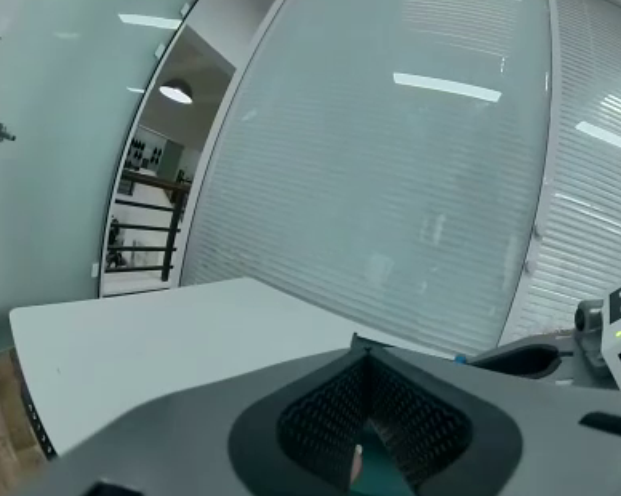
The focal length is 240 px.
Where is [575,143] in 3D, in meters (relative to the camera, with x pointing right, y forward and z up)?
(0.736, 0.386, 0.300)

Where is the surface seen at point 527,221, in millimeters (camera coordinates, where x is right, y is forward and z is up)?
(560, 466, 63)

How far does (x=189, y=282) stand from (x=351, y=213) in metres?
0.717

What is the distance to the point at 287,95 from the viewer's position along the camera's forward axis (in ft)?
2.613

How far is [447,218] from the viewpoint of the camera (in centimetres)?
56.7

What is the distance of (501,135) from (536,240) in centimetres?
31.6

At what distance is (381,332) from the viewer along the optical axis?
0.649m

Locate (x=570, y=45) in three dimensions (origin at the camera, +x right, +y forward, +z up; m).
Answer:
(0.831, 0.344, 0.702)

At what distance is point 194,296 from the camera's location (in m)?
0.573

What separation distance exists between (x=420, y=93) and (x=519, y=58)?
1.216ft

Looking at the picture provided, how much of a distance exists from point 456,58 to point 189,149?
3.172 meters

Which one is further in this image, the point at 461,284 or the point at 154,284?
the point at 154,284

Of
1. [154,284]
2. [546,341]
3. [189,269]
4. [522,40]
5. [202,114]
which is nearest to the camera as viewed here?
[546,341]

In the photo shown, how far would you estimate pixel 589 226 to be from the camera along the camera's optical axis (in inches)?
14.94

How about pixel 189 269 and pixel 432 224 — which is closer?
pixel 432 224

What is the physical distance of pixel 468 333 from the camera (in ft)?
1.776

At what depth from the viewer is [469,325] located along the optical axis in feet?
1.771

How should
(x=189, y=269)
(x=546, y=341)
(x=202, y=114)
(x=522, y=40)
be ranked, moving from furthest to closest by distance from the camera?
(x=202, y=114) > (x=189, y=269) > (x=522, y=40) > (x=546, y=341)

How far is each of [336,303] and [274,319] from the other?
0.207 m

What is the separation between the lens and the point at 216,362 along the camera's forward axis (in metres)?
0.374

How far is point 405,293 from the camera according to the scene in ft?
2.031

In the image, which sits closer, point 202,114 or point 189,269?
point 189,269

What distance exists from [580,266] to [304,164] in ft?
2.897
